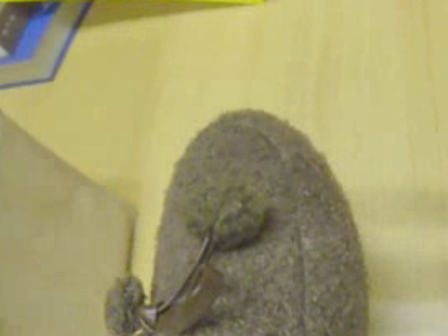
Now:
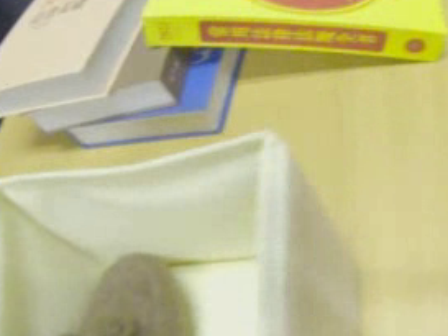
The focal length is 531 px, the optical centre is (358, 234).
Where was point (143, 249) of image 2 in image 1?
out of view
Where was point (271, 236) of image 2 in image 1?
out of view
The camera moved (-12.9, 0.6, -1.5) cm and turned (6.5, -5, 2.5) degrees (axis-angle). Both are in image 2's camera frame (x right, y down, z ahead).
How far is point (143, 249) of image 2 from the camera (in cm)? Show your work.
In image 1: out of view, so can't triangulate
Depth by eye: about 34.0 cm
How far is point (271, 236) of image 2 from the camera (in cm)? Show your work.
In image 1: out of view, so can't triangulate
Depth by eye: about 21.2 cm
